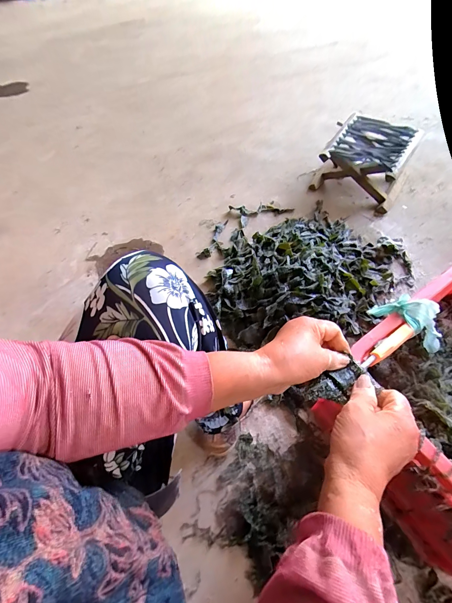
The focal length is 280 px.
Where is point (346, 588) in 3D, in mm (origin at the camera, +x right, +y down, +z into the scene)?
(70, 166, 164)

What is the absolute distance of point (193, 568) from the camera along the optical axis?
48.1 centimetres

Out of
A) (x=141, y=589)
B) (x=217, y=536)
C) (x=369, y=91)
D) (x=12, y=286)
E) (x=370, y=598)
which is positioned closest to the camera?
(x=370, y=598)

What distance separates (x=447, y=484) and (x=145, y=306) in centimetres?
34.5

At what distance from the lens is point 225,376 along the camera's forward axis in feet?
0.824

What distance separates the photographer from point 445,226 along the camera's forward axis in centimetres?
85.3

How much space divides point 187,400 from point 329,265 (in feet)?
1.781

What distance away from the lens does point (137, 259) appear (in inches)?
11.42

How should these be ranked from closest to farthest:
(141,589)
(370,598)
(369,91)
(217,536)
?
(370,598) < (141,589) < (217,536) < (369,91)

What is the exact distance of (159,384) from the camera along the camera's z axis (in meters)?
0.234

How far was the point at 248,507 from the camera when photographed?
0.497 meters

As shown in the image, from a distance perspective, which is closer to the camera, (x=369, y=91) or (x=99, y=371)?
(x=99, y=371)

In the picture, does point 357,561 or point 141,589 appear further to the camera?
point 141,589

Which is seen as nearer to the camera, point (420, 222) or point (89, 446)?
point (89, 446)

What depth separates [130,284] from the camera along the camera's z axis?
27.4 centimetres

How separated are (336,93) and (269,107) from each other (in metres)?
0.320

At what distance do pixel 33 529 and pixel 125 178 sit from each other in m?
1.171

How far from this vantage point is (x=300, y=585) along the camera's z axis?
17.6 centimetres

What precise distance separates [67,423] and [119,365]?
0.054 metres

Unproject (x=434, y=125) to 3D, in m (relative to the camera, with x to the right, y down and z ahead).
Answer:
(0.836, -0.704, 1.136)

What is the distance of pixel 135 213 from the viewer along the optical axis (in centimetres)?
99.7

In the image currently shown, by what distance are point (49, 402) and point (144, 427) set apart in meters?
0.073

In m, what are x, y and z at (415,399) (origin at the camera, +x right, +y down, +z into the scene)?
(0.272, 0.140, 0.406)
